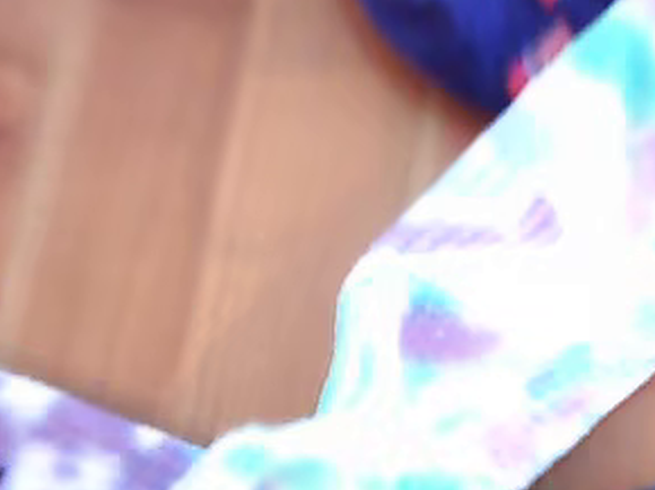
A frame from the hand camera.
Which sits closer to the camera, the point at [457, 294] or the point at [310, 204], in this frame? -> The point at [457, 294].
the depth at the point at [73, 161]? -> About 27.9 centimetres.
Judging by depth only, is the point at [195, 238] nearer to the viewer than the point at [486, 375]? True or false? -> False.
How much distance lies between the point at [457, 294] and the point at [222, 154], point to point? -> About 8.4 centimetres.
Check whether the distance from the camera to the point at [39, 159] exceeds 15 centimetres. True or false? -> True.
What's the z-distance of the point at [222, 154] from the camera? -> About 27.4 centimetres.
